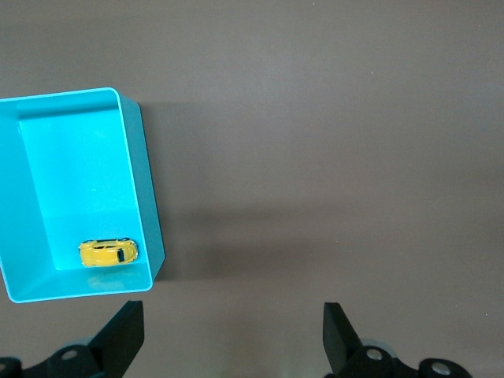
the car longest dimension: 104 mm
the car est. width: 48 mm
